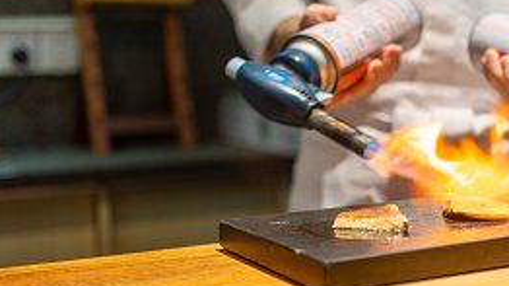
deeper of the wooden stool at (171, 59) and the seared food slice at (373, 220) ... The wooden stool.
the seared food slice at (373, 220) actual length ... 0.07 m.
